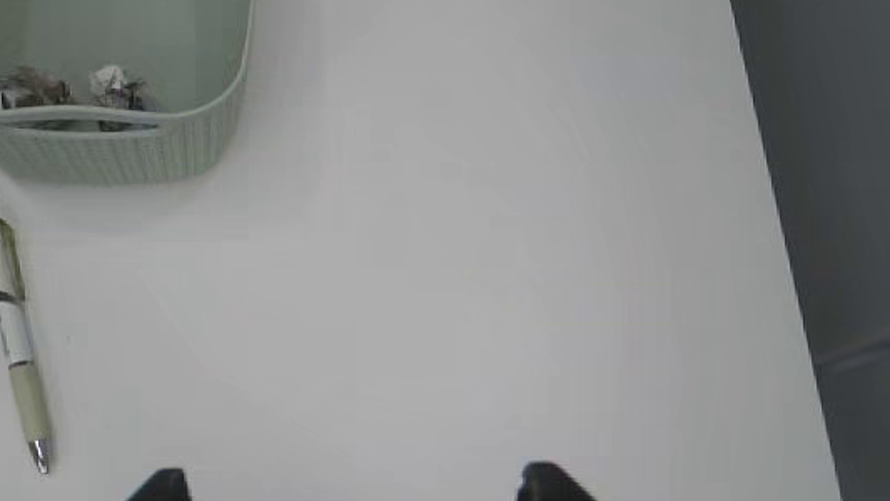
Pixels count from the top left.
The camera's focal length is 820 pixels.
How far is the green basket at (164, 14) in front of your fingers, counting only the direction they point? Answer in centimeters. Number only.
41.2

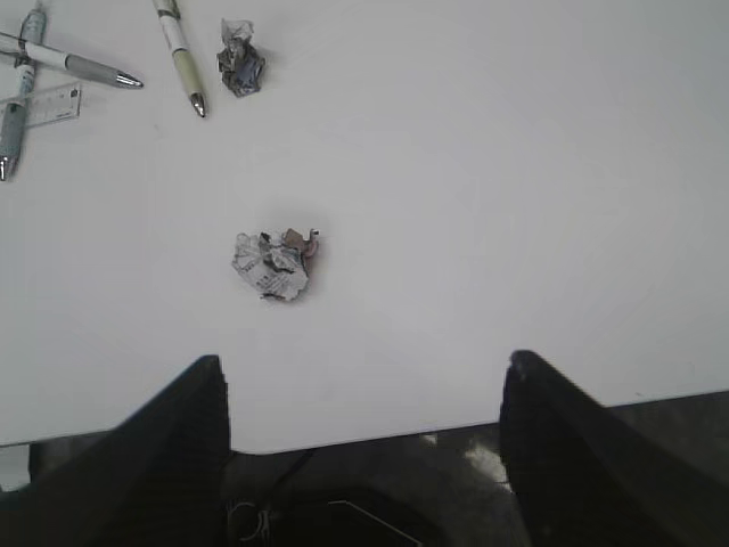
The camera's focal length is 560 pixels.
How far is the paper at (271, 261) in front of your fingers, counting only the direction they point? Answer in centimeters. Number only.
18.4

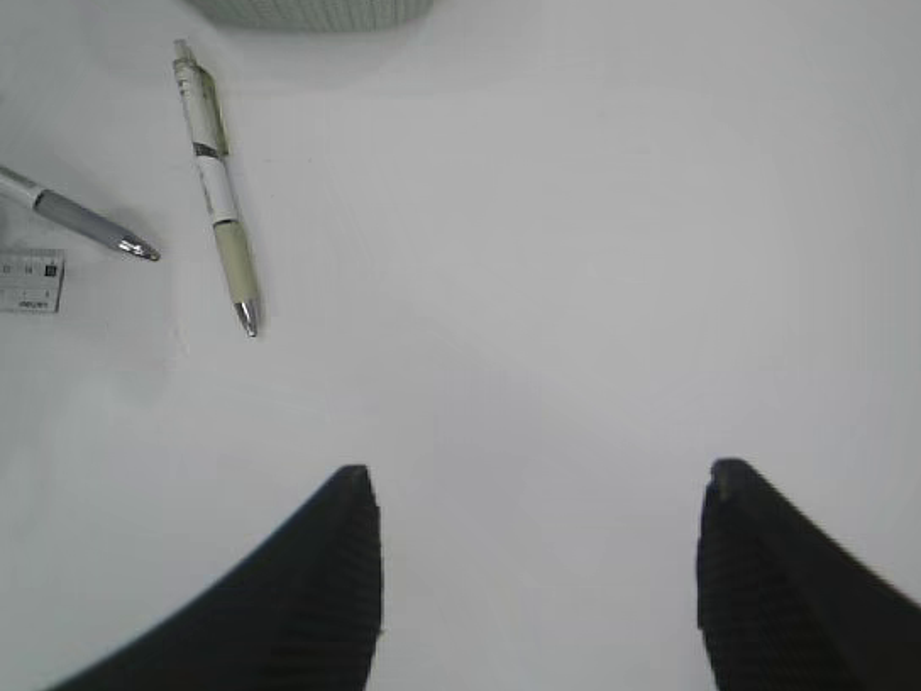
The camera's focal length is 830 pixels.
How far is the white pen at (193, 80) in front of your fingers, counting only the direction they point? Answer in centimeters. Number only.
31.7

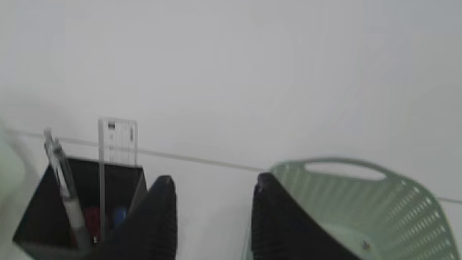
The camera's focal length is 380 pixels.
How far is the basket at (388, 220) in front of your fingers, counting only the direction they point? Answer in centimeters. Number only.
16.6

